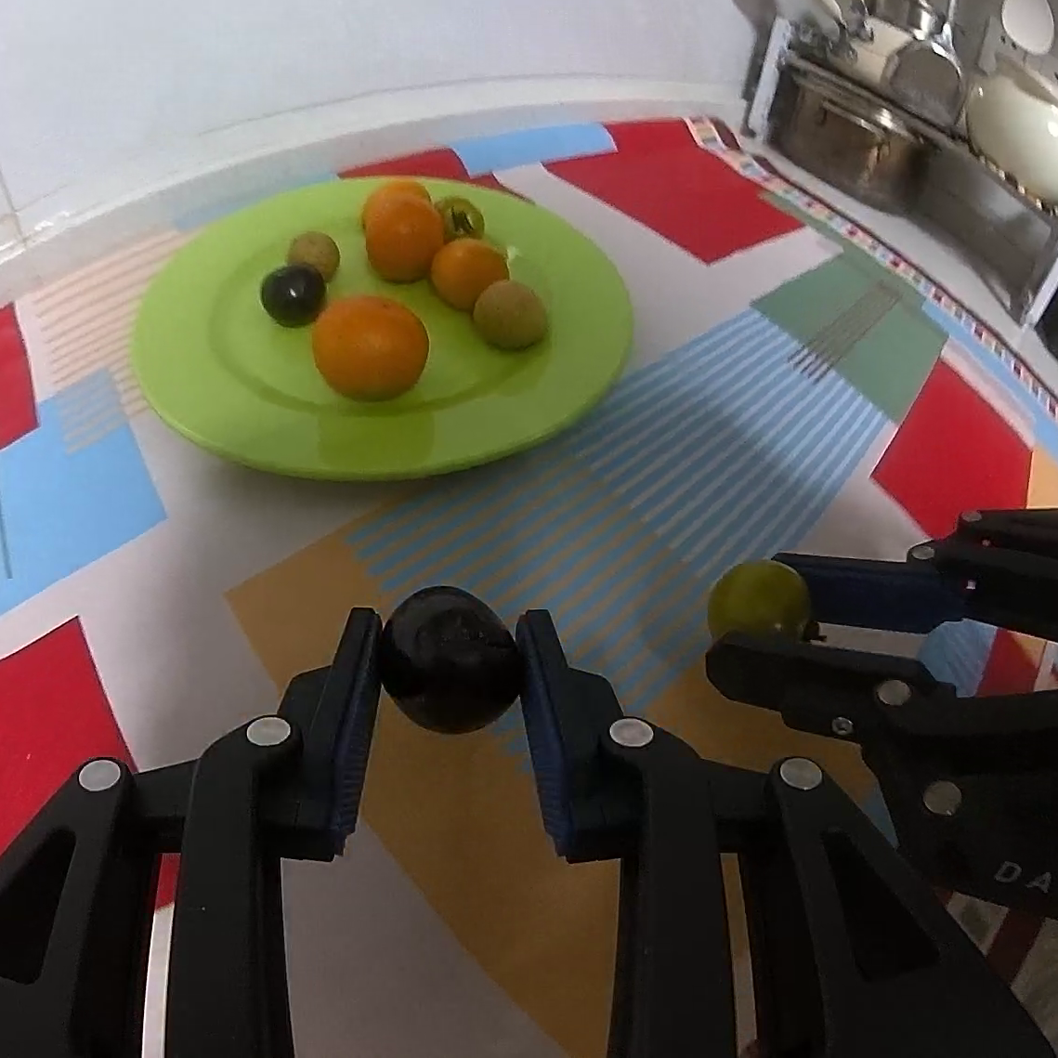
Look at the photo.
As seen in the photo, which lies farther from the camera: the dark plum or the plate?

The plate

Hey, how wide's the dark plum?

2.7 cm

how far the plate at (233, 409) from the cloth at (549, 520)

11.6 cm

